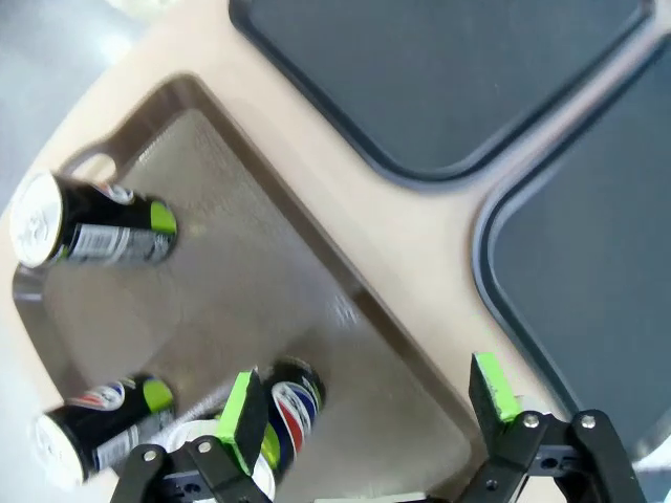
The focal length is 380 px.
Judging from the image, how far is the brown tray near 242,304 from the spot at 480,271? No need to be exact. Answer in a sentence.
The distance is about 16 centimeters.
Can you tell me which is farther away, the brown tray near 242,304 or the spot at 28,194? Answer in a sentence.
The brown tray near 242,304 is more distant.
Could you estimate how far the spot at 600,346 is from the camera? No need to be exact. Answer in a sentence.
I'd estimate 22 centimeters.
